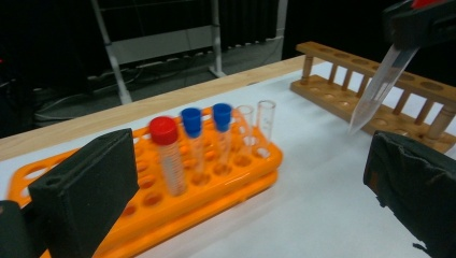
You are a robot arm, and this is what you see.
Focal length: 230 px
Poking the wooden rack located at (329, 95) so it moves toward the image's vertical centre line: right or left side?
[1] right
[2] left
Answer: [1] right
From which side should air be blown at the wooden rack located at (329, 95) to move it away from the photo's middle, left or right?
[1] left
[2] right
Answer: [1] left
